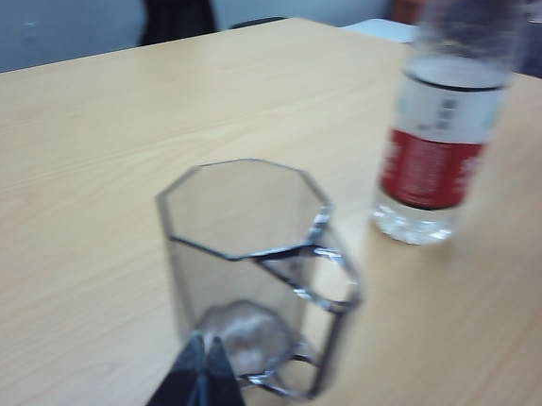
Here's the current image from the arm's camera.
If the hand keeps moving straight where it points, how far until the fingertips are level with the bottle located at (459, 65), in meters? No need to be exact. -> 0.19 meters
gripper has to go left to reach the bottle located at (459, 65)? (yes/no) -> No
